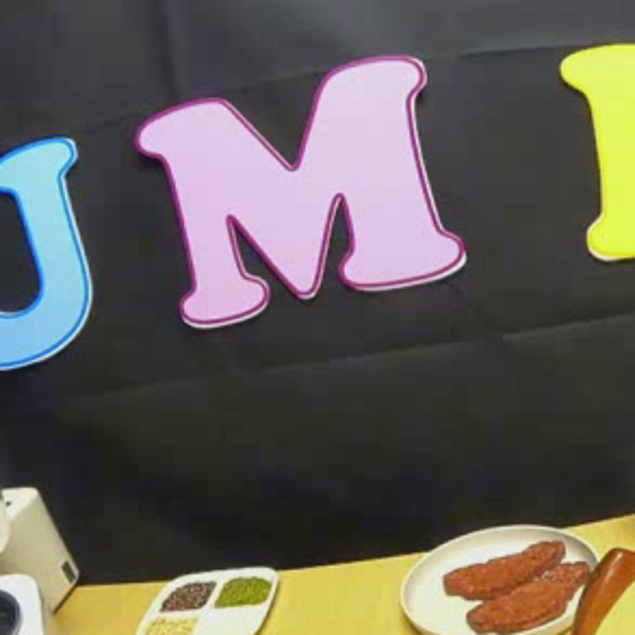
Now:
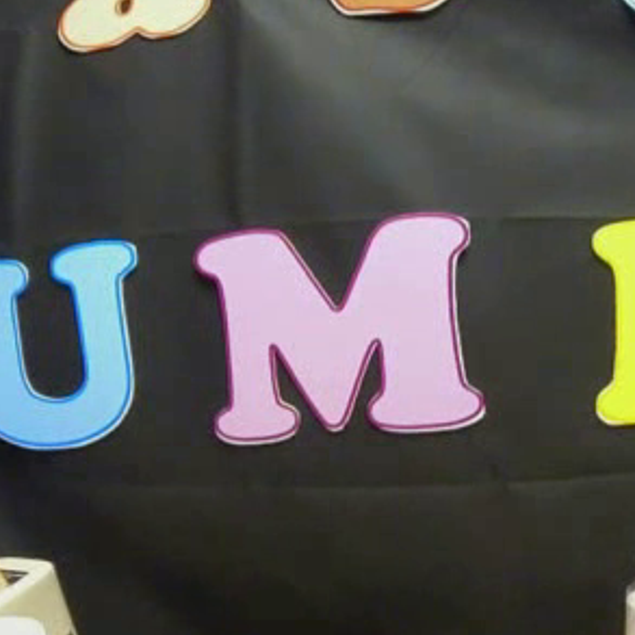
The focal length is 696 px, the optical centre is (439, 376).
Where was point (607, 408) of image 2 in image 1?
[599, 243]
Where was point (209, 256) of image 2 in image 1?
[151, 136]
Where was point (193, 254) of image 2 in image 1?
[135, 137]
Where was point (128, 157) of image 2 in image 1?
[56, 56]
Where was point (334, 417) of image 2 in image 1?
[305, 283]
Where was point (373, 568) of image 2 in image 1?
[370, 447]
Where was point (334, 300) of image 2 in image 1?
[289, 159]
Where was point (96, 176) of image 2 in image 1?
[26, 81]
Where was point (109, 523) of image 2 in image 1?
[87, 433]
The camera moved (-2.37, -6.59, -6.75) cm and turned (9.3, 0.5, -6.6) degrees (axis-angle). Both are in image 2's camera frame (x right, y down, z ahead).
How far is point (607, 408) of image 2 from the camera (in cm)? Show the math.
In image 1: (599, 243)
Lens distortion: too large to triangulate
Depth by eye ≈ 89.5 cm
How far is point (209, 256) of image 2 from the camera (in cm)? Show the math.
In image 1: (151, 136)
Lens distortion: too large to triangulate
Depth by eye ≈ 85.4 cm
